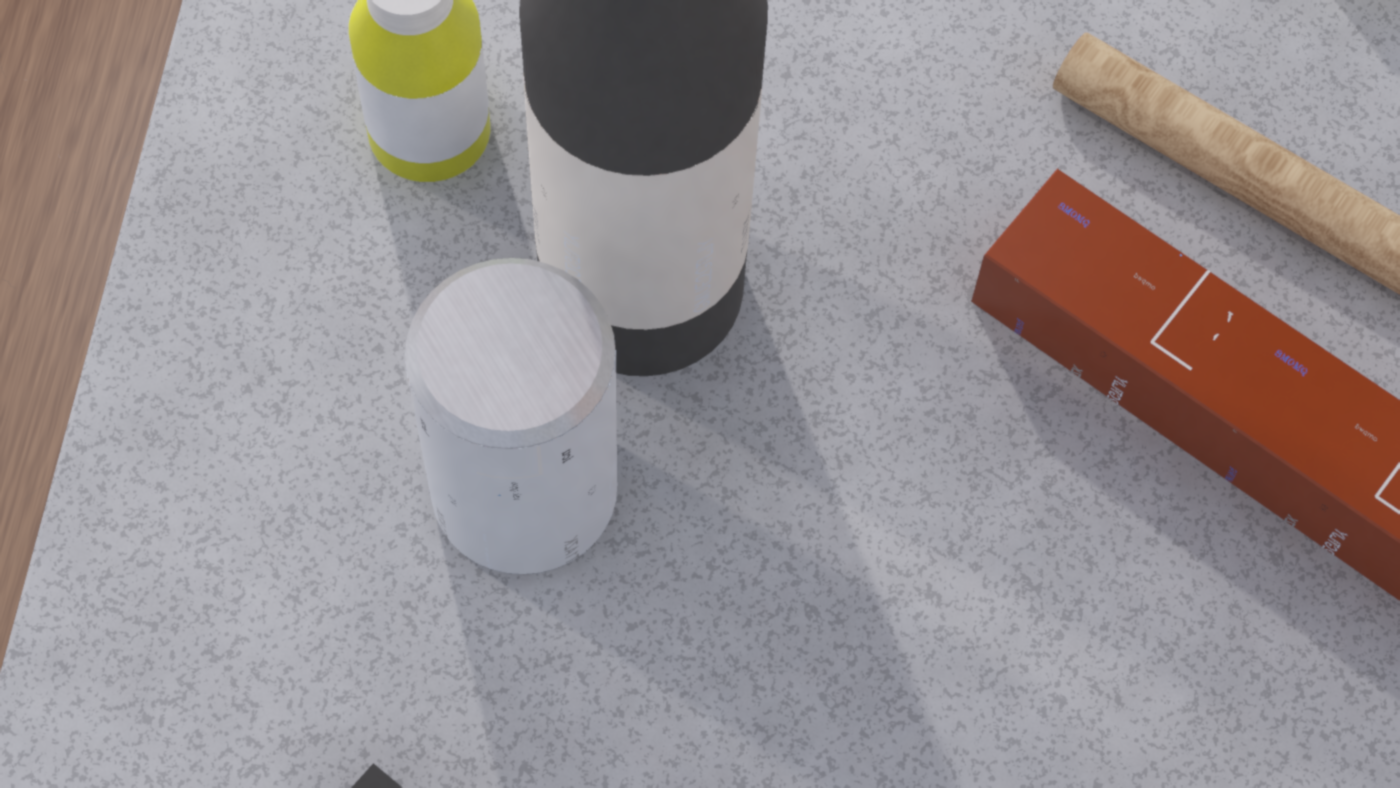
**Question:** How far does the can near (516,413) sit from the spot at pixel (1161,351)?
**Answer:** 24.5 cm.

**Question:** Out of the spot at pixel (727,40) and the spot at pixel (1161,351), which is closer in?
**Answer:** The spot at pixel (727,40).

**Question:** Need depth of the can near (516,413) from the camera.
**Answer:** 78.5 cm.

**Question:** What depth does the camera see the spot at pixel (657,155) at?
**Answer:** 77.8 cm.

